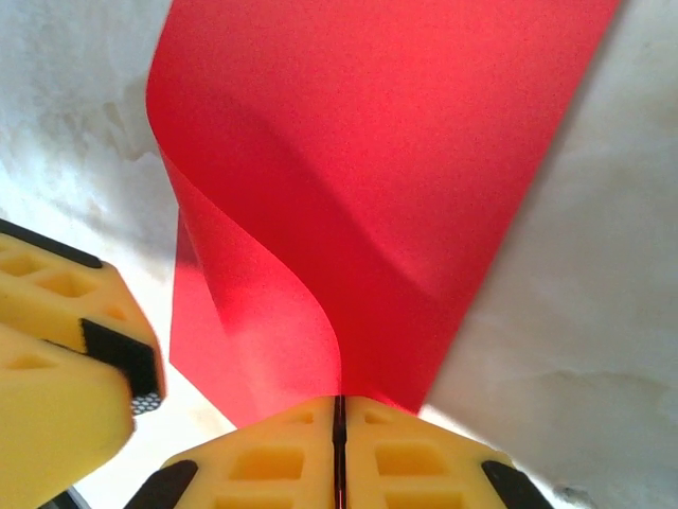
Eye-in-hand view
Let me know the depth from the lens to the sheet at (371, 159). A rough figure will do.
9 cm
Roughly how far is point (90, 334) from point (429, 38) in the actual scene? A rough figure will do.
9 cm
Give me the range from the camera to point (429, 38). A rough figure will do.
8 cm
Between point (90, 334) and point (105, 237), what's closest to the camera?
point (90, 334)
